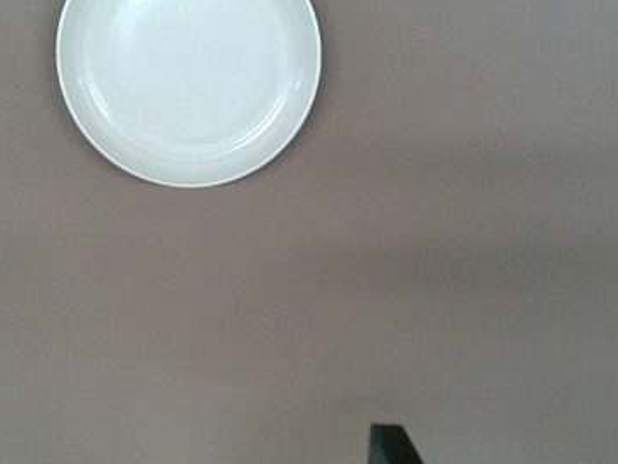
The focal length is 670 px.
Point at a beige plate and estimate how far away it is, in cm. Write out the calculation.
Location: (189, 54)
Opposite edges: (56, 54), (321, 54)
Span in the image = 321 - 56 = 265 px
Real span: about 19.9 cm
Depth = focal length * real span / span in the image = 670 * 19.9 / 265 = 50.3 cm
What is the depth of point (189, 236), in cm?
56.6
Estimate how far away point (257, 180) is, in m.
0.553
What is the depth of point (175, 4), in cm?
51.0
